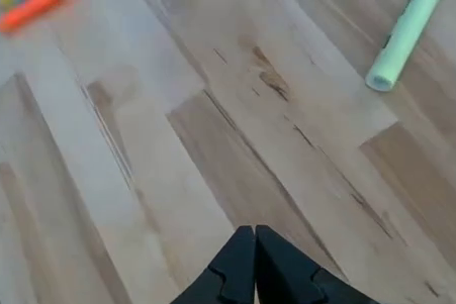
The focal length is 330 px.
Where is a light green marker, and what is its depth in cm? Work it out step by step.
Location: (391, 60)
Opposite edges: (389, 35), (412, 48)
Span in the image = √((412 - 389)² + (48 - 35)²) = 26 px
Real span ≈ 1.7 cm
Distance from the camera = focal length × real span / span in the image = 330 × 1.7 / 26 = 21.6 cm
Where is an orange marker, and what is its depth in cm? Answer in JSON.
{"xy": [15, 15], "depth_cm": 29.6}
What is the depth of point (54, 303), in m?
0.237
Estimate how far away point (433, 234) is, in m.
0.199
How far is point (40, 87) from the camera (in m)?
0.280
